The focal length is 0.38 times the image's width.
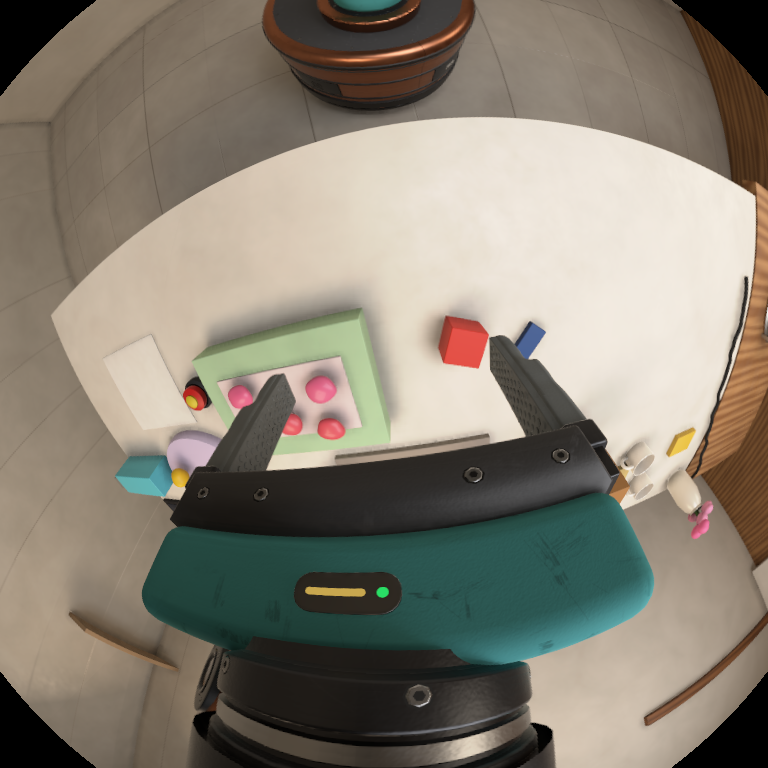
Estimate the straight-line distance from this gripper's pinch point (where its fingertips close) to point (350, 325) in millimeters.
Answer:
270

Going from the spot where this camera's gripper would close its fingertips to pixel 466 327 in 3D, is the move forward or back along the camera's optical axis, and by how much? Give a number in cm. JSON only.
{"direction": "forward", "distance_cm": 26.4}

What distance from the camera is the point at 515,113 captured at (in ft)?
2.30

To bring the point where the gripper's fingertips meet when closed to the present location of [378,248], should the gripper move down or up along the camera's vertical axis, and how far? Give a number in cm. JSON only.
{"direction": "up", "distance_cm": 19.7}

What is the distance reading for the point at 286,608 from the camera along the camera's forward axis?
0.04 meters

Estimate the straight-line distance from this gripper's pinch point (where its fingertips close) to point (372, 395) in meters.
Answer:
0.32

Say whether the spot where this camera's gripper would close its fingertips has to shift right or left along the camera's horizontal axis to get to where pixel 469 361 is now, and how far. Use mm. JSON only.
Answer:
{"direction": "right", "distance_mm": 131}

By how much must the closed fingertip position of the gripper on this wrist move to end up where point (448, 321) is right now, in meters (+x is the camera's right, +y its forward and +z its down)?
(0.098, 0.278, -0.089)

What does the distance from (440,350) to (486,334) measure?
0.08 m

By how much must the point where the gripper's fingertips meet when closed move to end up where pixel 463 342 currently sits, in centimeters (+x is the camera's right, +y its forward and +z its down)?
(11.7, 26.3, -5.5)

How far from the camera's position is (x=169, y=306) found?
0.45m

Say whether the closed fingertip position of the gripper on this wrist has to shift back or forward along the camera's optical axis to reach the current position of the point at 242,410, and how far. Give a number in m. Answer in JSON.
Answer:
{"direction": "back", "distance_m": 0.026}

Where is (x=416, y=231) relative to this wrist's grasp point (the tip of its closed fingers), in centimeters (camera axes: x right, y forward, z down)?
(4.7, 23.5, -22.0)

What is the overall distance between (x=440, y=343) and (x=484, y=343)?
3.10 inches

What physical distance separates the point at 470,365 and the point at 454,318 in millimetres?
80

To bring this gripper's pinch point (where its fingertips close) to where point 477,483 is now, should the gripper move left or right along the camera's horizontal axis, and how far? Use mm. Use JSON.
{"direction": "right", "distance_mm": 18}

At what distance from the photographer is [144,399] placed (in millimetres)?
565

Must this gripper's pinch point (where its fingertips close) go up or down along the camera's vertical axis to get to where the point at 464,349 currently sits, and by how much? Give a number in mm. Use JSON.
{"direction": "up", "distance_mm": 45}

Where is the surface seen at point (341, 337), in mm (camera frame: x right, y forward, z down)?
(-62, 417, -68)

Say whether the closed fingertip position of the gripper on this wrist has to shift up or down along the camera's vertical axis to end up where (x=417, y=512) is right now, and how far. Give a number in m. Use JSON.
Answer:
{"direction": "down", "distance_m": 0.032}
